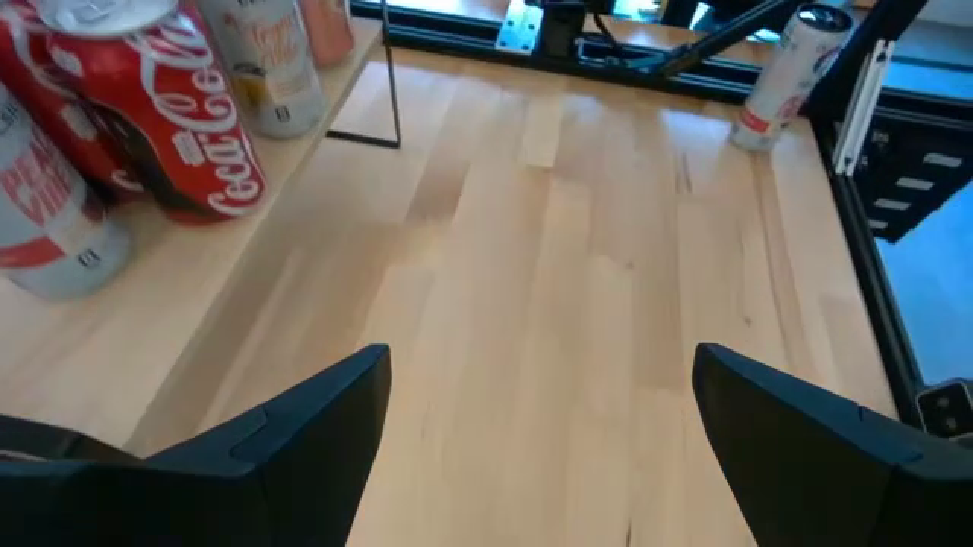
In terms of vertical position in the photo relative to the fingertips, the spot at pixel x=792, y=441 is further down.
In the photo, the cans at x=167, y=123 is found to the left of the gripper.
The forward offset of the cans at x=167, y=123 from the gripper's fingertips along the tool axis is 151mm.
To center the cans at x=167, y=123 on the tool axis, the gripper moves 167mm left and 45mm up.
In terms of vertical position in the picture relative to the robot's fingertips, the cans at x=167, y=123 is further up.
